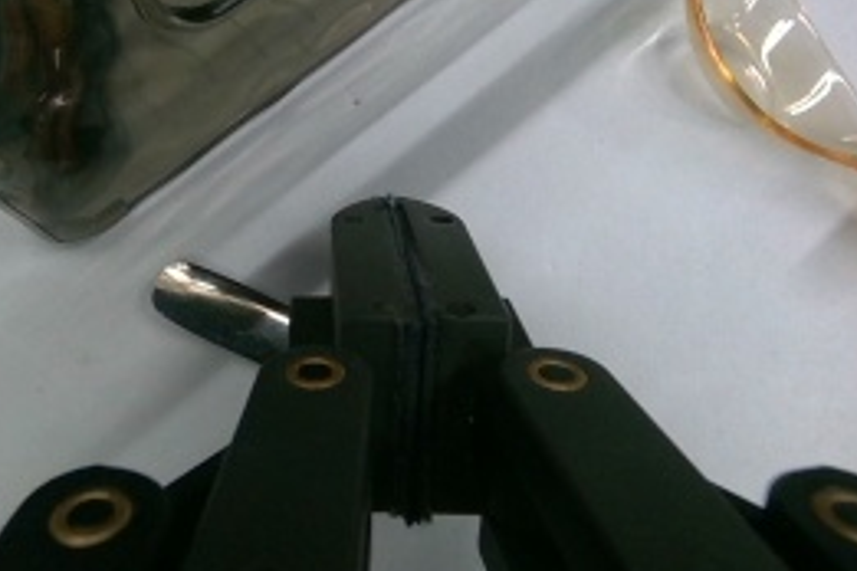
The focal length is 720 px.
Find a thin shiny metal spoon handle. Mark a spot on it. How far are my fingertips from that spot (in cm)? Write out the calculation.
Where the fingertips would meet: at (389, 260), depth ~ 11.4 cm
Thin shiny metal spoon handle: at (221, 306), depth ~ 11.7 cm
Ahead = object depth - fingertip depth = 11.7 - 11.4 = 0.3 cm
Right of the fingertips ~ -2.7 cm
Down from the fingertips ~ 0.8 cm
Straight-line distance = sqrt(ahead**2 + right**2 + down**2) = sqrt(0.3**2 + (-2.7)**2 + 0.8**2) = 2.8 cm
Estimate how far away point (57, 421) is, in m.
0.114
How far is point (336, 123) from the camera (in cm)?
12.7
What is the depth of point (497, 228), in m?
0.117
